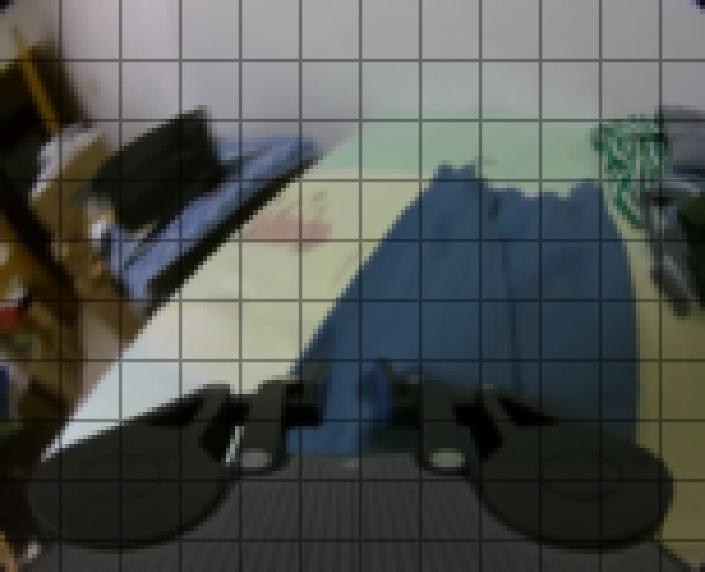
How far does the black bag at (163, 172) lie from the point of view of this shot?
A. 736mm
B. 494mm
B. 494mm
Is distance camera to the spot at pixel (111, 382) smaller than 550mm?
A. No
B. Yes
B. Yes
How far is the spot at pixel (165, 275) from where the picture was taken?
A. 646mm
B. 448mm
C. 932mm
B. 448mm
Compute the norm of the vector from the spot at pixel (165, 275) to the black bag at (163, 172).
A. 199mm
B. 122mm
A. 199mm
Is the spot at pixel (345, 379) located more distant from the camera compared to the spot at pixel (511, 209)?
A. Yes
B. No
B. No
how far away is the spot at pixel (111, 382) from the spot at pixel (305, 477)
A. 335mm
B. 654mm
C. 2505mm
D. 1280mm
A. 335mm
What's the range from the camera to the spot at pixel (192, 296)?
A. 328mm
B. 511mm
A. 328mm
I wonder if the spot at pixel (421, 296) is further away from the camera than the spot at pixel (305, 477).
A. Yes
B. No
A. Yes
